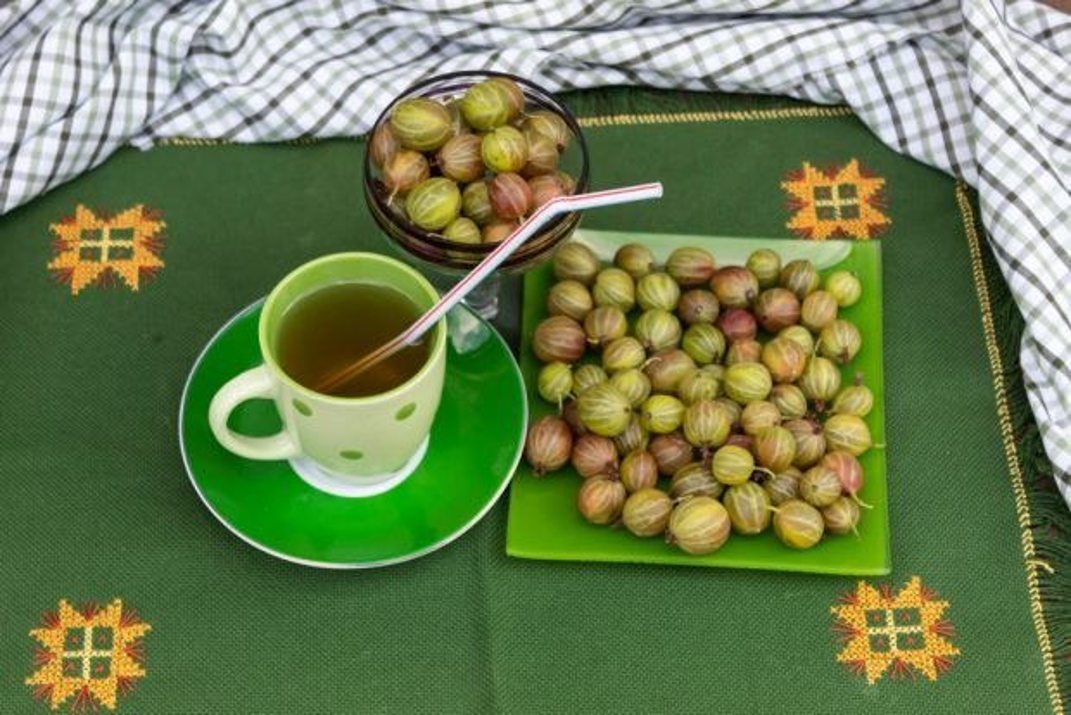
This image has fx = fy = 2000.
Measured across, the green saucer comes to 5.8 in.
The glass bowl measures 3.7 in across.
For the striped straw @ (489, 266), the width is 0.2 in.
